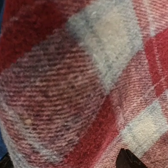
In a straight line, how far is the plaid cloth at 112,54 from the fingertips? Answer: 6.6 centimeters.
